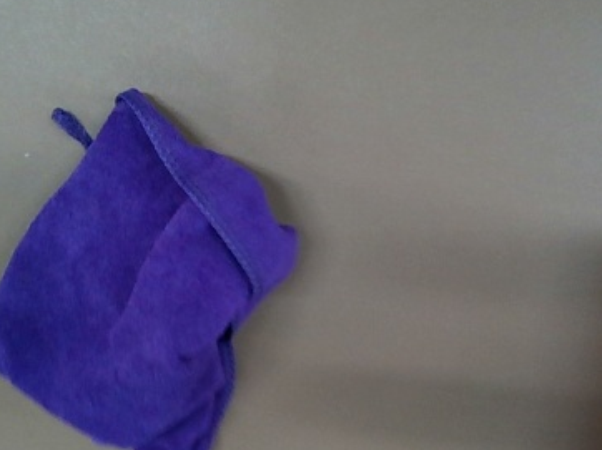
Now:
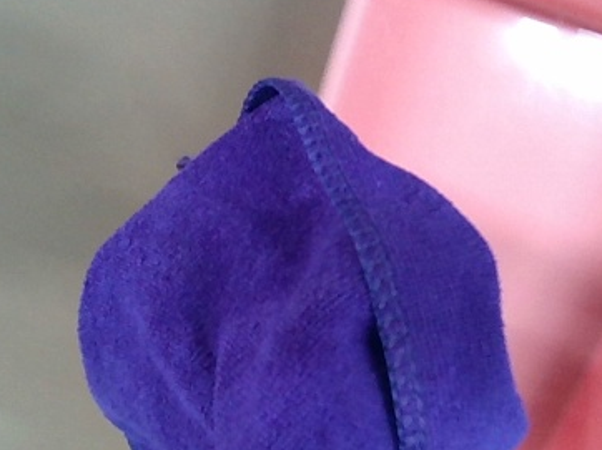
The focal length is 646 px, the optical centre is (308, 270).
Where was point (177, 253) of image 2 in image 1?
moved
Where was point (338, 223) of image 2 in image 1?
moved
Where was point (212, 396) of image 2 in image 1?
moved
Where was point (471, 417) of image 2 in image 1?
moved
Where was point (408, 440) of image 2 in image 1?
moved
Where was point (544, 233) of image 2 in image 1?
out of view
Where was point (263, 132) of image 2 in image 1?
moved
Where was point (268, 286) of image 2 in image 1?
moved
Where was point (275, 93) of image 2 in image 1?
moved
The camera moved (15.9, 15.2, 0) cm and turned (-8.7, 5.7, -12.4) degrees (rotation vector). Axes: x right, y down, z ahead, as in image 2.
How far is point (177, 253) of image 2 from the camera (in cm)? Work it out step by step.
Match in image 1: it moved, so can't triangulate
Depth by eye ≈ 15.1 cm
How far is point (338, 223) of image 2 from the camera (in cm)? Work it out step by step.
Match in image 1: it moved, so can't triangulate
Depth by eye ≈ 13.7 cm
